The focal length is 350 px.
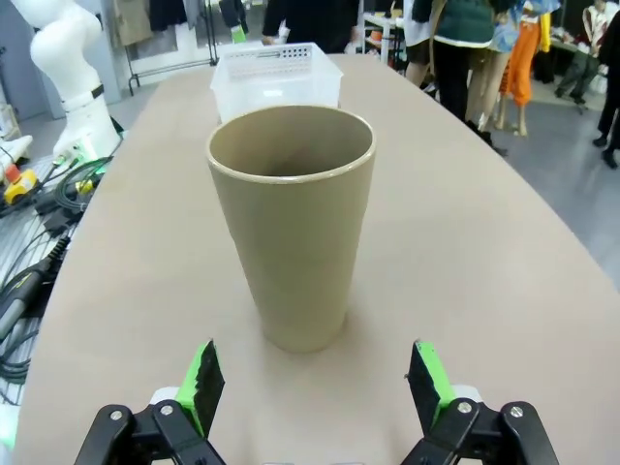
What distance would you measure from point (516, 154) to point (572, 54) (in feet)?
11.446

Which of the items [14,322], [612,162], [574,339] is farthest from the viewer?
[612,162]

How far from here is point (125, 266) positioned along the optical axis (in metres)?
0.324

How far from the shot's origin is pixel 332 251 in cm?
18.5

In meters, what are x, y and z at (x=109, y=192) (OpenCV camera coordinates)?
(-0.277, -0.074, 0.425)

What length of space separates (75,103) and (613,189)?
10.218 ft

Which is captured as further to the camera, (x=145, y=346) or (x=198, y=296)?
(x=198, y=296)

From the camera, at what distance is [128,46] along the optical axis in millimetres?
3106

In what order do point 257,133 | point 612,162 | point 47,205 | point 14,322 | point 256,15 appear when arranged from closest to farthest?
point 257,133, point 14,322, point 47,205, point 612,162, point 256,15

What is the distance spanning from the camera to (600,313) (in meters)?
0.261

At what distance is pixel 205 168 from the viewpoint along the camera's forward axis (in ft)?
1.481

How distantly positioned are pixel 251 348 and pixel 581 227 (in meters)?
2.135

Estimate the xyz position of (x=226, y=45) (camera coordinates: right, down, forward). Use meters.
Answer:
(-0.949, -2.215, 3.368)

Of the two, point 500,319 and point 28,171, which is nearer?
point 500,319

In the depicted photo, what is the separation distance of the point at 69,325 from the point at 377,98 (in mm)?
615

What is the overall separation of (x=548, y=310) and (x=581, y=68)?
514.8 cm

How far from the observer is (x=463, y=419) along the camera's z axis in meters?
0.083

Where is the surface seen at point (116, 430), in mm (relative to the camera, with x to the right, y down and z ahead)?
(-54, 51, 78)

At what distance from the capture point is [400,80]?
28.03 inches

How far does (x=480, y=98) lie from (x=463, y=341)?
7.339 ft

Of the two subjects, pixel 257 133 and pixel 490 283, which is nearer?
pixel 257 133

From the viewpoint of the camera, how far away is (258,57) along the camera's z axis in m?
0.701

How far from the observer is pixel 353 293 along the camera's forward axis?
0.972 ft
